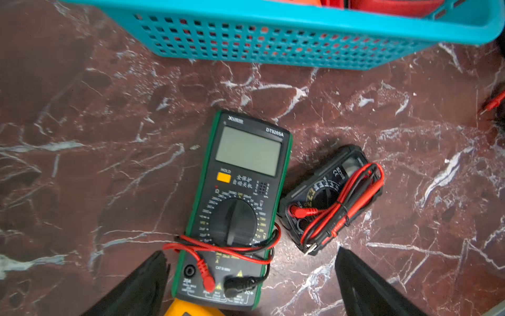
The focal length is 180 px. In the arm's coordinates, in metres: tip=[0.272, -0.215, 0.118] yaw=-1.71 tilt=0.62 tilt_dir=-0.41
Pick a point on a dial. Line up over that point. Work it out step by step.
Dial: at (234, 216)
Where the gripper would land: (237, 225)
Offset right in the image ≈ -0.003 m
Offset up in the image ≈ 0.008 m
Image right, in the arm's axes = (cos(yaw), sin(yaw)) = (cos(-1.71), sin(-1.71)) = (-0.139, -0.990)
Image up, in the arm's axes = (-sin(yaw), cos(yaw)) = (0.990, -0.139)
Move = offset right × image right + offset up × image up = -0.003 × (-0.139, -0.990) + 0.008 × (0.990, -0.139) = (0.008, 0.002) m
Goal = tip + move = (0.272, -0.215) + (0.008, 0.002) = (0.280, -0.213) m
Length of the move = √(0.008² + 0.002²) = 0.008 m
Lined up already (within 0.02 m)? 0.008 < 0.02, so yes
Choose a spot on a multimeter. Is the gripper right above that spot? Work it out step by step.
Multimeter: at (244, 168)
Where the gripper would land: (237, 225)
Offset right in the image ≈ 0.008 m
Offset up in the image ≈ 0.051 m
Image right, in the arm's axes = (cos(yaw), sin(yaw)) = (cos(-1.71), sin(-1.71)) = (-0.139, -0.990)
Image up, in the arm's axes = (-sin(yaw), cos(yaw)) = (0.990, -0.139)
Move = offset right × image right + offset up × image up = 0.008 × (-0.139, -0.990) + 0.051 × (0.990, -0.139) = (0.049, -0.015) m
Goal = tip + move = (0.272, -0.215) + (0.049, -0.015) = (0.321, -0.230) m
Length of the move = √(0.049² + (-0.015)²) = 0.051 m
Lined up (within 0.02 m)? 0.051 ≥ 0.02, so no
